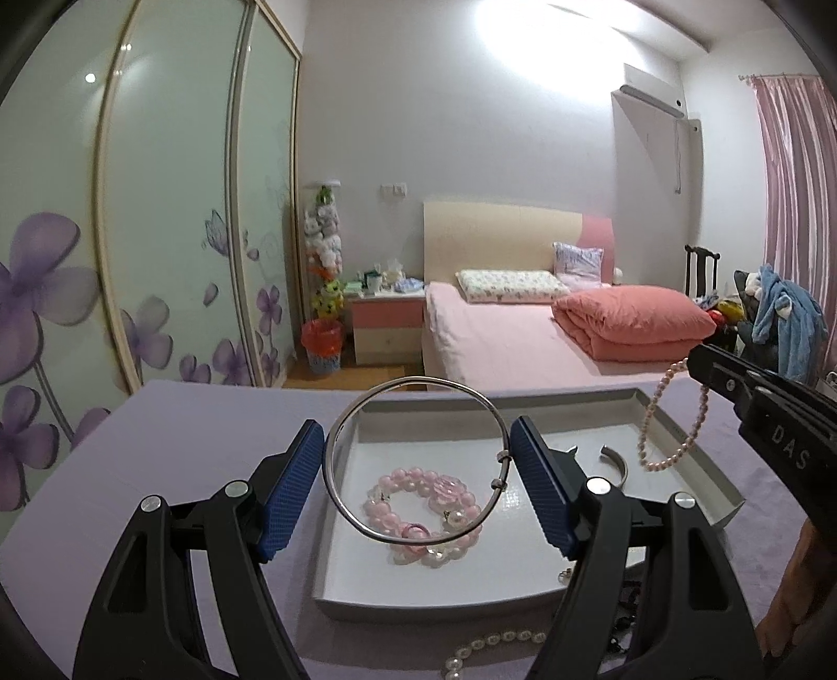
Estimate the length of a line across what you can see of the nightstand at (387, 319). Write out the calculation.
Real size ≈ 45.9 cm
Edges: (387, 292), (389, 364)
Apparent size = √((389 − 387)² + (364 − 292)²) = 72 px
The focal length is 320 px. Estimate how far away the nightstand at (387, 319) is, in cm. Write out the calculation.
Distance from the camera = focal length × real size ÷ apparent size = 320 × 45.9 ÷ 72 = 204.0 cm
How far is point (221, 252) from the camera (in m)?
1.15
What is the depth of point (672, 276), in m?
2.23
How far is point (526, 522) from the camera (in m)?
0.20
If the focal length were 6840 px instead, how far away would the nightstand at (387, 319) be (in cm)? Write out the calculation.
Distance from the camera = focal length × real size ÷ apparent size = 6840 × 45.9 ÷ 72 = 4360.5 cm
